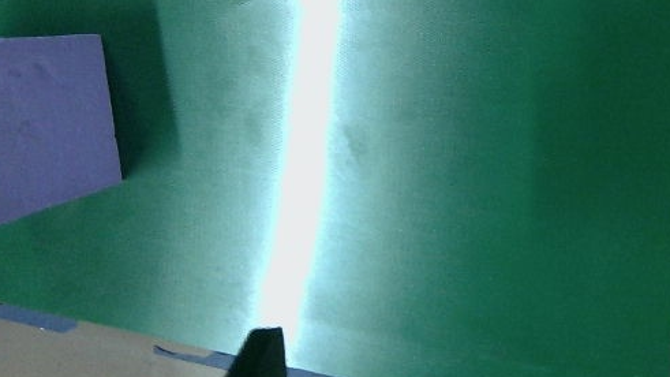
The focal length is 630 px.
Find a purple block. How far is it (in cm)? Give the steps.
Location: (42, 131)
Edge pixels: (47, 37), (55, 205)
Apparent span = √((55 - 47)² + (205 - 37)²) = 168 px
Physical span ≈ 6.0 cm
Depth = focal length · physical span / apparent span = 630 · 6.0 / 168 = 22.5 cm
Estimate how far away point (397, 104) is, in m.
0.22
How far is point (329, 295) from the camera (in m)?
0.23
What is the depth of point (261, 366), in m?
0.13
